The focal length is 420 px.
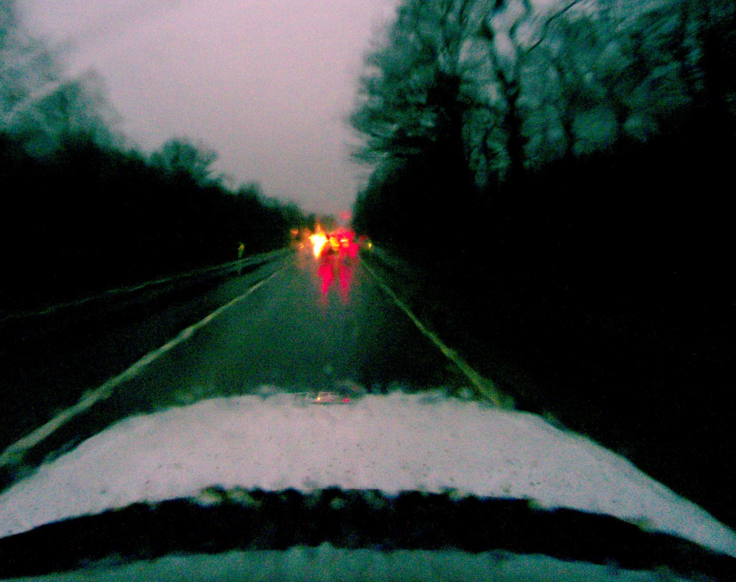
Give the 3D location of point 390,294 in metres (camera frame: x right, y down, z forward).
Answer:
(0.54, 0.06, 11.05)

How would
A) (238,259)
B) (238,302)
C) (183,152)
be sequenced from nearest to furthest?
(238,302) → (238,259) → (183,152)

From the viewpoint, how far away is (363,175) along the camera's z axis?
31.8 metres

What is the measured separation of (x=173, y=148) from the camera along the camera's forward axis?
36617 mm

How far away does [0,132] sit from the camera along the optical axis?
14842 mm

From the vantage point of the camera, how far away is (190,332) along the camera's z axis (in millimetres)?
6661

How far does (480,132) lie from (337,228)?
30.3 ft

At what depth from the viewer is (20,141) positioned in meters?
16.3

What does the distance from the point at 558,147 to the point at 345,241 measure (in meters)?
11.8

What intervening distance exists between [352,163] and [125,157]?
1697 cm

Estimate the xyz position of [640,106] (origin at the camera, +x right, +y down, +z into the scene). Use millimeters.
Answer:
(7149, -4833, 11477)

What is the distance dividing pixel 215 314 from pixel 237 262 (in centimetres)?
2231

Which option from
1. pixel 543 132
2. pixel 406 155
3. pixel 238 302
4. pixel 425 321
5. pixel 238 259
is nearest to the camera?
pixel 425 321

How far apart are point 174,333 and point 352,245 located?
61.6 feet

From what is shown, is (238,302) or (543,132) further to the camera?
(543,132)

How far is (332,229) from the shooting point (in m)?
24.5

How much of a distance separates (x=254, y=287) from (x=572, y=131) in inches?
419

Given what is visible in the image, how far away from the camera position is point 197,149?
3610 cm

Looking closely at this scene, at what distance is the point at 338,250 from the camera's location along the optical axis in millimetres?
24561

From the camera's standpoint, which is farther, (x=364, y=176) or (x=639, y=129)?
(x=364, y=176)

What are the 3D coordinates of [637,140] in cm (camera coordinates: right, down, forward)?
(709, -396, 1164)

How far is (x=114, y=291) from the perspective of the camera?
11.2 metres

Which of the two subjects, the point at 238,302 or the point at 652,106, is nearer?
the point at 238,302
